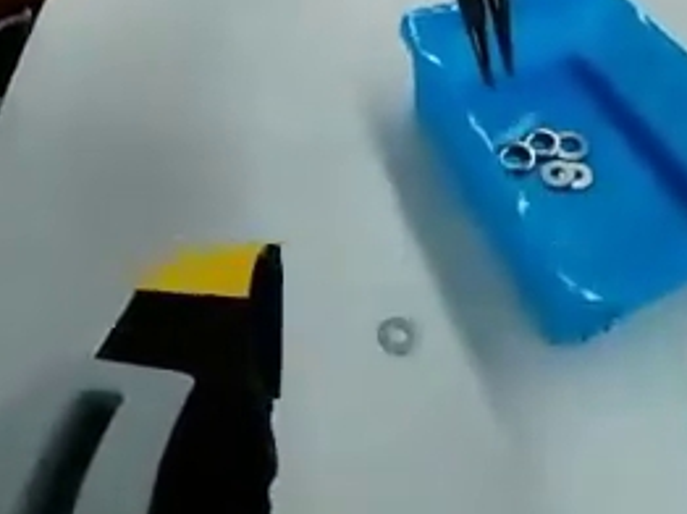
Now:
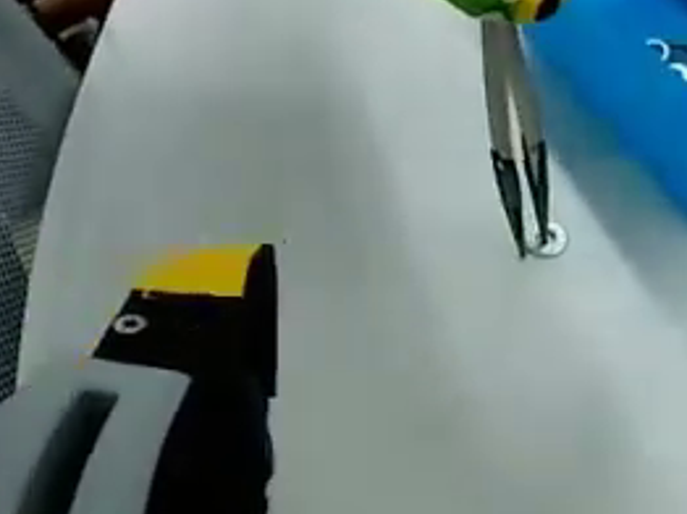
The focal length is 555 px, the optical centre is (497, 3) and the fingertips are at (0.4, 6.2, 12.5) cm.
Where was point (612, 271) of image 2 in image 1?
[461, 376]
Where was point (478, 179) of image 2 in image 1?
[352, 259]
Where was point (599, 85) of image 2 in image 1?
[482, 175]
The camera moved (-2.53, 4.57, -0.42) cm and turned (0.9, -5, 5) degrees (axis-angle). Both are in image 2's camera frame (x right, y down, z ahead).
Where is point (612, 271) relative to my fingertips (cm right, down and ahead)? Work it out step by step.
In image 1: (461, 376)
Lens distortion: too large to triangulate
Depth ≈ 16.9 cm
Right of the camera ≈ 3.9 cm
Down from the camera ≈ 9.0 cm
Offset = (right, down, depth) − fingertips = (3.9, 9.0, 16.9) − (0.4, 6.2, 12.5) = (3.5, 2.8, 4.4) cm
Between the fingers? no
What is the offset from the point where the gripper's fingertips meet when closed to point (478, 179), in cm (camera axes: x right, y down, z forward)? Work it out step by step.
In image 1: (352, 259)
Lens distortion: too large to triangulate
Depth ≈ 20.7 cm
Right of the camera ≈ -0.7 cm
Down from the camera ≈ 6.8 cm
Offset = (right, down, depth) − fingertips = (-0.7, 6.8, 20.7) − (0.4, 6.2, 12.5) = (-1.1, 0.6, 8.2) cm
Between the fingers? no
